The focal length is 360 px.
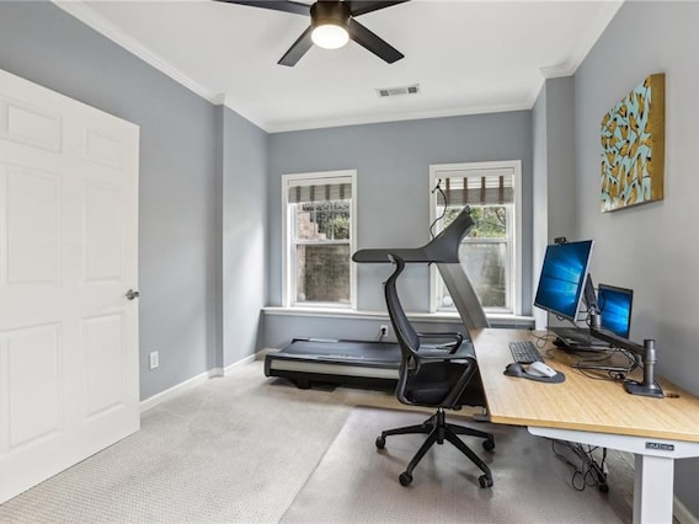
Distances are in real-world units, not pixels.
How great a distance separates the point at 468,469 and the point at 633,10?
270 cm

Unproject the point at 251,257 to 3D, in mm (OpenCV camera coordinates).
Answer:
(-1105, -49, 4063)

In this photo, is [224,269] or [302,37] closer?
[302,37]

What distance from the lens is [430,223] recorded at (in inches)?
154

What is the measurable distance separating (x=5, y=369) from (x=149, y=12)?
2219 millimetres

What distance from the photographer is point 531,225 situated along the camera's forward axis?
3676 mm

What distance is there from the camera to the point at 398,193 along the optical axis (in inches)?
158

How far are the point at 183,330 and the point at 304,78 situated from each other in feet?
8.10

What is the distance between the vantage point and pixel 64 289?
6.69ft

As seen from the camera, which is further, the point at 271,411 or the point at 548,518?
the point at 271,411

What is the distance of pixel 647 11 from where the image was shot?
183 centimetres

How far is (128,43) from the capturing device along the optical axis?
8.41 ft

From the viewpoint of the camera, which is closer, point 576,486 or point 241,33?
point 576,486

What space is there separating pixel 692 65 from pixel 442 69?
71.3 inches

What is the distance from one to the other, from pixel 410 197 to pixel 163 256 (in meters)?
2.53

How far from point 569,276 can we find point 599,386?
23.1 inches

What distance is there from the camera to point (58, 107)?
2.00 metres

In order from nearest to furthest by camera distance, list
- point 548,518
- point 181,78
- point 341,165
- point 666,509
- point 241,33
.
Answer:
1. point 666,509
2. point 548,518
3. point 241,33
4. point 181,78
5. point 341,165

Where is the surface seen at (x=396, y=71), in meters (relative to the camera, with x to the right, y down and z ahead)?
(0.40, -1.61, 3.05)

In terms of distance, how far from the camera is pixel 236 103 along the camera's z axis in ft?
12.1

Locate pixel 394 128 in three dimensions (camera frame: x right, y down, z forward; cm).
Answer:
(50, -149, 402)

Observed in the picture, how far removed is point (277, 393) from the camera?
3.19 metres

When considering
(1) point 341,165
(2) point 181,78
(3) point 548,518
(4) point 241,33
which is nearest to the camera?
(3) point 548,518
